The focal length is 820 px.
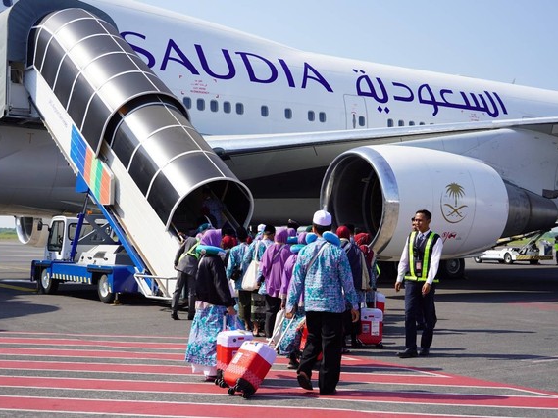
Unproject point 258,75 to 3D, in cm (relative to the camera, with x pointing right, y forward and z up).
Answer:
(-41, 1630, 264)

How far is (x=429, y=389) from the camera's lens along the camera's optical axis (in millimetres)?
6393

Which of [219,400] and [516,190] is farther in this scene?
[516,190]

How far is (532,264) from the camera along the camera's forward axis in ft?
105

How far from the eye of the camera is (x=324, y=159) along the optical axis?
15.2m

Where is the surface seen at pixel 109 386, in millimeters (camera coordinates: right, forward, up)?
(-1292, 6288, -1352)

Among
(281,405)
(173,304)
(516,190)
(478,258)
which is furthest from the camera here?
(478,258)

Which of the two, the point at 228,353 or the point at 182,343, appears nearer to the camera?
the point at 228,353

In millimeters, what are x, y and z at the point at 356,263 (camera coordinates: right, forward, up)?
(818, 8687, -580)

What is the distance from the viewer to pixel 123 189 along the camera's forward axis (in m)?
11.8

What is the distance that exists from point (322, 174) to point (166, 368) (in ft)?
30.3

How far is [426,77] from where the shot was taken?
767 inches

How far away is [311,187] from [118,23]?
486 centimetres

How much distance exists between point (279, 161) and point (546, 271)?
13.3 m

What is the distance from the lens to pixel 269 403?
584 cm

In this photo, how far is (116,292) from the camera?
1258 cm

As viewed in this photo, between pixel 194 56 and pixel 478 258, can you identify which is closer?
pixel 194 56

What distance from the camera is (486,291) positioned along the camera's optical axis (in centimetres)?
1622

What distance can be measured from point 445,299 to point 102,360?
819 centimetres

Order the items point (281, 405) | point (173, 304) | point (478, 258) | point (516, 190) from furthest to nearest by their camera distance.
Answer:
point (478, 258), point (516, 190), point (173, 304), point (281, 405)

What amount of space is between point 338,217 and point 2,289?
652 centimetres

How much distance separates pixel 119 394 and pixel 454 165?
8.98m

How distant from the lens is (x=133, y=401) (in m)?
5.73
